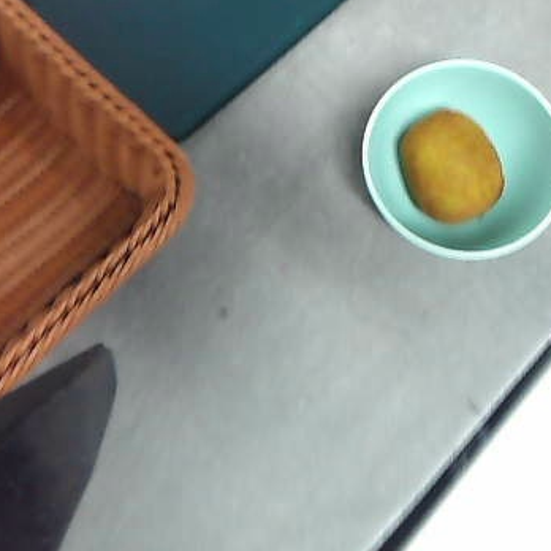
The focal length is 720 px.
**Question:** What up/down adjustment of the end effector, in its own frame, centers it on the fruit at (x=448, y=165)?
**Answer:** down 65 mm

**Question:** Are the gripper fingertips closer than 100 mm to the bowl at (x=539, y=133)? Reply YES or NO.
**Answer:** NO

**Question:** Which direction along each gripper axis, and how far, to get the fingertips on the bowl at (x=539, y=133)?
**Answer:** right 93 mm / down 51 mm / forward 314 mm

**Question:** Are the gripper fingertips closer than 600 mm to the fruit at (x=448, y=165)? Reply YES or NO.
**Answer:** YES

